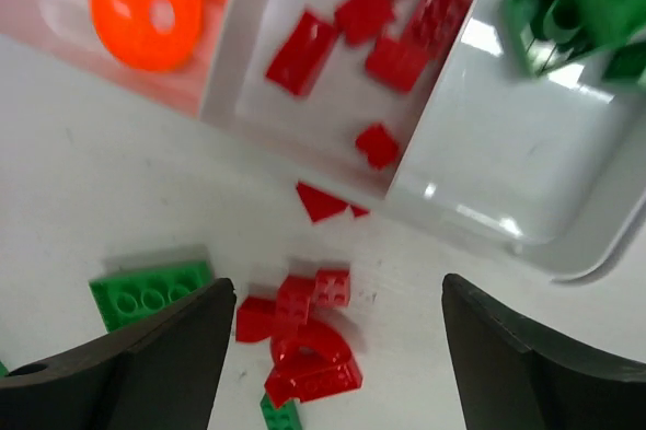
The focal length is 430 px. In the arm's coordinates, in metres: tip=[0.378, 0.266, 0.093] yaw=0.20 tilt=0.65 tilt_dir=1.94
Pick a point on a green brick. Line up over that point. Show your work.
Green brick: pixel (129, 297)
Going straight down, the gripper lands at: (358, 239)
Offset right in the picture ~ -0.122 m
Offset up in the picture ~ -0.032 m
Picture right, in the arm's axes = (cos(yaw), sin(yaw)) = (cos(0.20), sin(0.20)) = (0.980, 0.199)
Picture up, in the arm's axes = (-sin(yaw), cos(yaw)) = (-0.199, 0.980)
Move = offset right * picture right + offset up * picture up = -0.122 * (0.980, 0.199) + (-0.032) * (-0.199, 0.980) = (-0.113, -0.056) m
New position = tip + move = (0.378, 0.266) + (-0.113, -0.056) = (0.265, 0.210) m
Distance to move = sqrt((-0.113)**2 + (-0.056)**2) = 0.126 m
Lined up before the move (within 0.02 m)? 0.126 >= 0.02, so no
